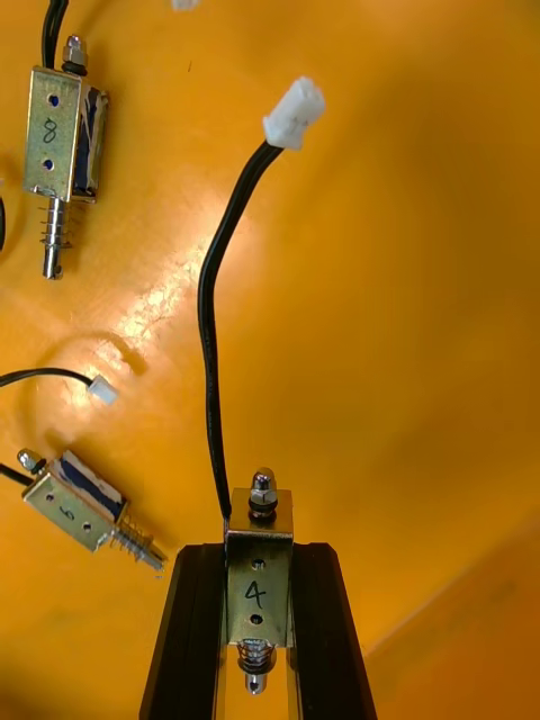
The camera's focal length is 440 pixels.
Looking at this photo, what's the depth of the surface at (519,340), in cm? 13 cm
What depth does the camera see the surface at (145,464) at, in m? 0.15 m
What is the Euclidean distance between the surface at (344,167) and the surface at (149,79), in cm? 6 cm
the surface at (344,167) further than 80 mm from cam yep
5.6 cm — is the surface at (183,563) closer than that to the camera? nope
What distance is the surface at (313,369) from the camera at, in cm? 14 cm
